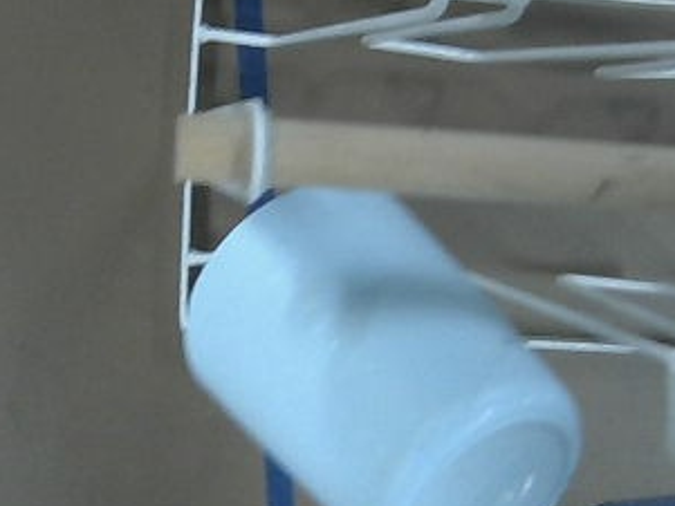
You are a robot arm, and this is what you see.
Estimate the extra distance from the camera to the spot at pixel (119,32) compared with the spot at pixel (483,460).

The spot at pixel (119,32) sits 131 mm further back.

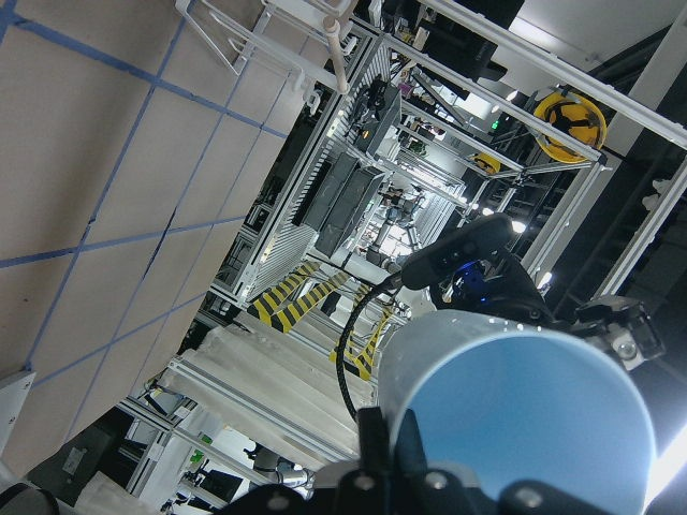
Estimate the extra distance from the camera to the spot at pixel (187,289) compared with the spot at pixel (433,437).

The spot at pixel (187,289) sits 1005 mm further back.

